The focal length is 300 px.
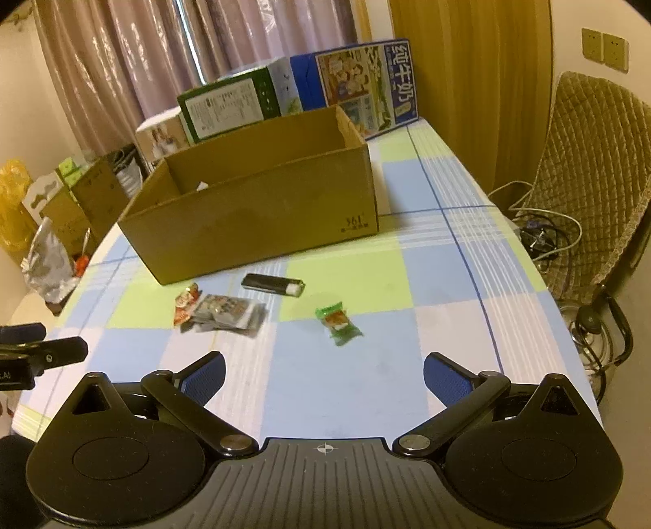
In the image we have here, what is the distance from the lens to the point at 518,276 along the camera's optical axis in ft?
1.012

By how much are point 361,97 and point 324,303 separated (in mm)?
477

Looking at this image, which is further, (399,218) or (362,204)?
(399,218)

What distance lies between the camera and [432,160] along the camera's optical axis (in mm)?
527

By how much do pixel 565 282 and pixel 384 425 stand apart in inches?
29.01

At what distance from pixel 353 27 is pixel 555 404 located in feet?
5.433

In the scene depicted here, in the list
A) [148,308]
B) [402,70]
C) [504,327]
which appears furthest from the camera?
[402,70]

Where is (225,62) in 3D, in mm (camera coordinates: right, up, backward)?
(-514, 1127, -1211)

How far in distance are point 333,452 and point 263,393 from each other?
242 mm

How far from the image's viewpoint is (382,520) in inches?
1.45

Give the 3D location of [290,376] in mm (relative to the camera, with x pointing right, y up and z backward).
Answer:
(-34, -92, -286)

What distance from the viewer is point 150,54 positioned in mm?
1096

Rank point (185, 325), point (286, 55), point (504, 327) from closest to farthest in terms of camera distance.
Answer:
1. point (504, 327)
2. point (185, 325)
3. point (286, 55)

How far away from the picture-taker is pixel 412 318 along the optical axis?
12.00 inches

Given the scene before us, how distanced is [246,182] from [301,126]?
8.88 inches

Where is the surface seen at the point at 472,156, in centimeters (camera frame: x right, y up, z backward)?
(45.2, 38.3, -80.4)

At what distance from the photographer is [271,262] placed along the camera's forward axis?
41.1 centimetres

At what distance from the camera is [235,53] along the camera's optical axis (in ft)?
3.862

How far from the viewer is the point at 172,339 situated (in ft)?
1.136

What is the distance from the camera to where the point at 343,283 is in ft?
1.178

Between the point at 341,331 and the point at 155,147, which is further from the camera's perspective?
the point at 155,147

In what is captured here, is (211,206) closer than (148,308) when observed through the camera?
Yes

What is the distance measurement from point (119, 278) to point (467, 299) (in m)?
0.558
